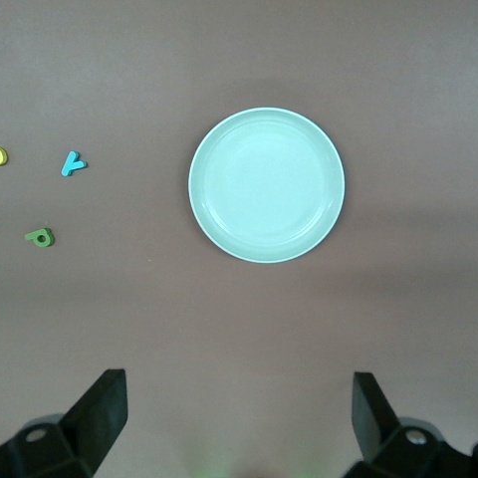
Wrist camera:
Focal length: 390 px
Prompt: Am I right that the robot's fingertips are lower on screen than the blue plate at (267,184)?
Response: Yes.

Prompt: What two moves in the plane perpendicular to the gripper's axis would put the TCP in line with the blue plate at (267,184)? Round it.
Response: Right 1 inch, up 4 inches.

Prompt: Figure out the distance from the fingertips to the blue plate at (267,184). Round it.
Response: Roughly 15 inches.

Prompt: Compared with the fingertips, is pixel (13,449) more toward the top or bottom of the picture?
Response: Pixel (13,449) is nearer the bottom of the picture than the fingertips.

